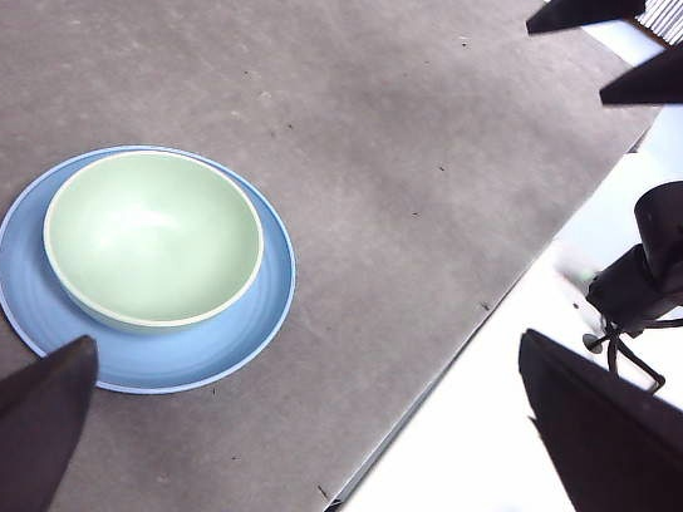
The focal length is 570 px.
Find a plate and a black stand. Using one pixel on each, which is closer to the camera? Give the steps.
Plate: pixel (263, 313), depth ≈ 41.3 cm
Black stand: pixel (654, 272), depth ≈ 46.8 cm
Depths: 41.3 < 46.8
Closer: plate
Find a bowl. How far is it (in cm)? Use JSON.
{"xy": [152, 232], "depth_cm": 43.3}
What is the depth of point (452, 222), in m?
0.552
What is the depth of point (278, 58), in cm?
62.2
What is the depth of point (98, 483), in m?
0.324
